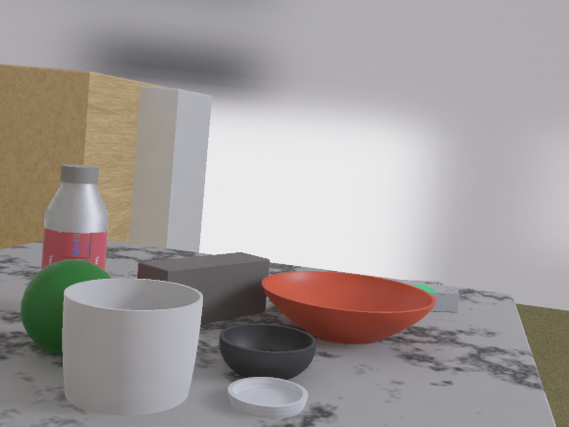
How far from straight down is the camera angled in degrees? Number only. 83
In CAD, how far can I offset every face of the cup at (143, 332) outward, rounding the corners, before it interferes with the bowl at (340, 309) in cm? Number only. 11.3
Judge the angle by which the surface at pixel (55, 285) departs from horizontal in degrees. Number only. 51
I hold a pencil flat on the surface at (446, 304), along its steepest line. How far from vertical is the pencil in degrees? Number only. 0
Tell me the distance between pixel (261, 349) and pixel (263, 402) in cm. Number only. 9.5
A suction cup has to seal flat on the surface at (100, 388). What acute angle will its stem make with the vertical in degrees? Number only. 84
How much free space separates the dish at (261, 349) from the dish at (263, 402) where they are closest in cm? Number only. 0.7
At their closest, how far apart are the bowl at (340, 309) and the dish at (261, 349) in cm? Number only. 2.4
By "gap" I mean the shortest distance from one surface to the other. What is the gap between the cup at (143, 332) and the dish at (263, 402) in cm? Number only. 2.4
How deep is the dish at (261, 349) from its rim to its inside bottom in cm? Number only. 1.8
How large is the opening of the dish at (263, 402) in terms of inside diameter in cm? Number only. 4.5
